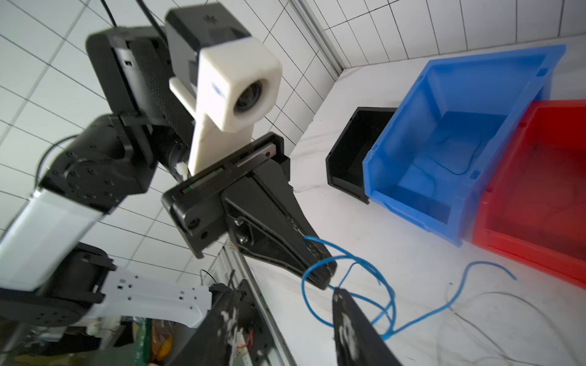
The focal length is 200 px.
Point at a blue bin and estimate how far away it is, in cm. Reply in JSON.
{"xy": [430, 163], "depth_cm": 38.8}
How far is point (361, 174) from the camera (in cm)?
48.9
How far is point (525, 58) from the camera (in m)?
0.259
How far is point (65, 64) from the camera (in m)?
0.459
